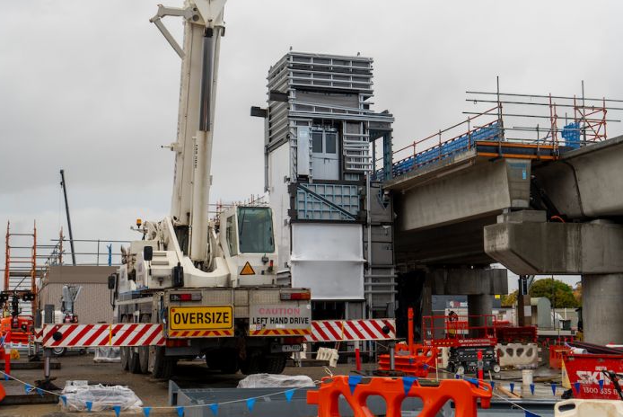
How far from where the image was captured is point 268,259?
1638cm

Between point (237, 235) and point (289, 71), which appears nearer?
point (237, 235)

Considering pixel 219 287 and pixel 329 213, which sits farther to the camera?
pixel 329 213

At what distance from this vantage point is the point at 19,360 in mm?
24896

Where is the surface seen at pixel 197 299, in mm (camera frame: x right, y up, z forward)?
(-1996, -1602, 14428)

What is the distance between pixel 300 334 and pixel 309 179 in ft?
43.7

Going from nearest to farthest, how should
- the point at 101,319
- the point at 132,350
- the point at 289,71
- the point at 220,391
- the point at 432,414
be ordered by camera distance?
1. the point at 432,414
2. the point at 220,391
3. the point at 132,350
4. the point at 289,71
5. the point at 101,319

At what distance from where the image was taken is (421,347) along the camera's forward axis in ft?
66.6

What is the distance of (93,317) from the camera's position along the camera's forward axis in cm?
4295

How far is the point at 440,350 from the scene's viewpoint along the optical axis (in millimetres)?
20233

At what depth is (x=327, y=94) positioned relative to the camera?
29393 millimetres

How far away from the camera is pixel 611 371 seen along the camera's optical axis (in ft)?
40.8

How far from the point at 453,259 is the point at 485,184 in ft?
49.7

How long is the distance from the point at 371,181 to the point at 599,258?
911cm

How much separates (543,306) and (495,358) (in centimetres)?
1959

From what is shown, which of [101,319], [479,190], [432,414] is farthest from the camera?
[101,319]

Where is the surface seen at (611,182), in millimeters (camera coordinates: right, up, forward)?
(7659, 653, 20841)

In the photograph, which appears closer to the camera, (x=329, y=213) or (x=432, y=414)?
(x=432, y=414)

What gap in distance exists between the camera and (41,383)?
49.5 ft

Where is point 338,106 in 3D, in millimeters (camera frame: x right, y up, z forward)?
(975, 3621, 29195)

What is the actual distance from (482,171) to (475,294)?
64.4 ft

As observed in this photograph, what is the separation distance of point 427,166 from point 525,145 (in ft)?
12.5

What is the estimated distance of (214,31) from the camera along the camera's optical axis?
16.0 meters
